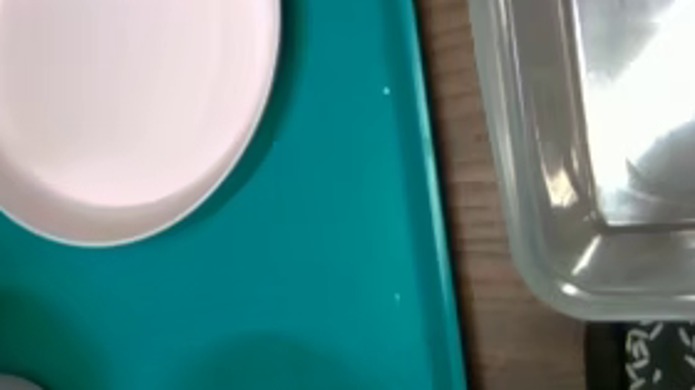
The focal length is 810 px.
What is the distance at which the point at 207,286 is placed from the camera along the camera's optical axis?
34.8cm

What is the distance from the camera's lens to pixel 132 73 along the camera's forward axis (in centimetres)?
35.4

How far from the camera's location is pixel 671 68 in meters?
0.283

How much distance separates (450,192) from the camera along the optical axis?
0.310m

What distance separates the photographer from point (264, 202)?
337 millimetres

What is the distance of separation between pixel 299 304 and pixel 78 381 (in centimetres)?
12.5

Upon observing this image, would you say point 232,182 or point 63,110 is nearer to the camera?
point 232,182

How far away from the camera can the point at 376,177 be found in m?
0.320

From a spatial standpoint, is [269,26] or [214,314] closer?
[269,26]

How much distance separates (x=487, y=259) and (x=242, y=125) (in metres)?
0.113

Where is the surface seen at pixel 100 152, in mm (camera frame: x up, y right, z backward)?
(19, -113, -361)

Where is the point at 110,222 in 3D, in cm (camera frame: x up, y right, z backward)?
(-1.2, -10.6, -35.1)

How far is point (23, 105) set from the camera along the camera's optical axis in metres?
0.374

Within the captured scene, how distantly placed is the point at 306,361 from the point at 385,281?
0.049 metres

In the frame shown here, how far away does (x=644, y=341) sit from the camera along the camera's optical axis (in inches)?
11.24

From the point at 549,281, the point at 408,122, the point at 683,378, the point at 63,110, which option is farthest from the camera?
the point at 63,110

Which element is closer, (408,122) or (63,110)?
(408,122)

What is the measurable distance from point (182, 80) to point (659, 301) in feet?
0.723

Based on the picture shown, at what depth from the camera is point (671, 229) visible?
0.936ft

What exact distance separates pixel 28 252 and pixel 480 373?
22.3cm

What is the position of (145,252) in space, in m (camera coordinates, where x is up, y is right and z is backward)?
(-0.026, -0.092, -0.358)

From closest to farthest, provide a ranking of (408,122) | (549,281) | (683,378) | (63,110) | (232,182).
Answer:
(549,281), (683,378), (408,122), (232,182), (63,110)

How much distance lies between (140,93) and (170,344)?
0.371 ft
